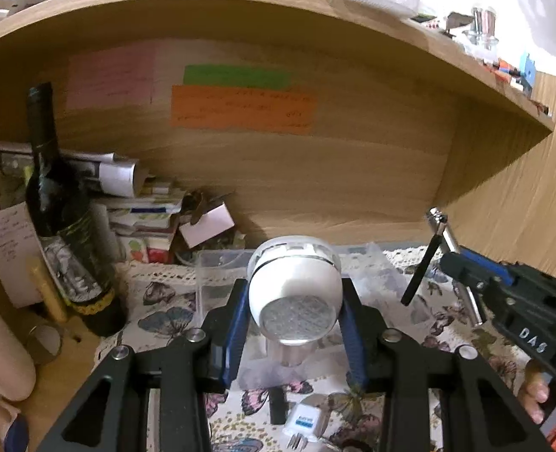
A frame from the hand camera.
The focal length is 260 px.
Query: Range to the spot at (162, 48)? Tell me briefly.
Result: From the lens, the spot at (162, 48) is about 26.3 centimetres away.
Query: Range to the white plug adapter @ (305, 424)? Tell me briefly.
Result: From the lens, the white plug adapter @ (305, 424) is about 18.1 centimetres away.
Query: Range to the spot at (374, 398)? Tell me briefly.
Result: From the lens, the spot at (374, 398) is about 23.3 centimetres away.
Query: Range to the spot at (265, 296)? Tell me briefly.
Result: From the lens, the spot at (265, 296) is about 9.7 centimetres away.
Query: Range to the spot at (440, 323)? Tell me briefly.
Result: From the lens, the spot at (440, 323) is about 33.1 centimetres away.
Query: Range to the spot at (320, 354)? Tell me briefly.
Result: From the lens, the spot at (320, 354) is about 21.5 centimetres away.
